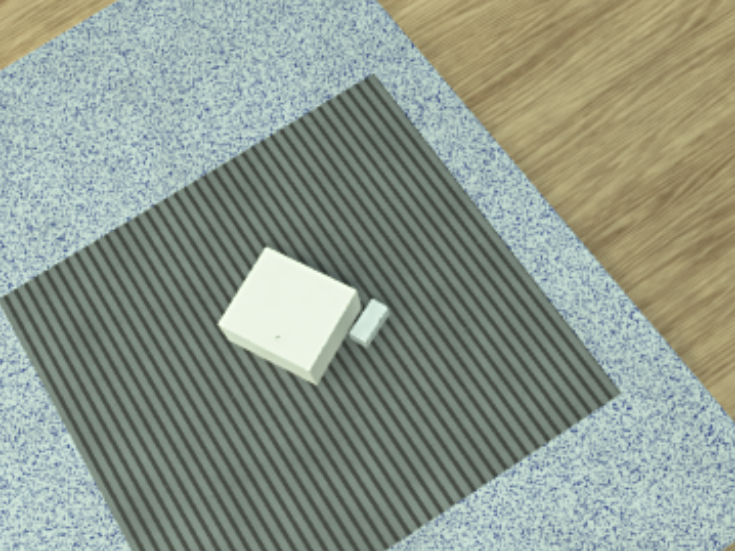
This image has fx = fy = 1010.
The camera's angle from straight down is 24°.
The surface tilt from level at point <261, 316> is 0°.
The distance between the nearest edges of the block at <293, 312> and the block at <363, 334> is 0.7 cm.
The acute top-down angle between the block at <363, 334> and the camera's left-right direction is 57°.
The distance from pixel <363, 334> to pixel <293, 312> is 7.3 cm.
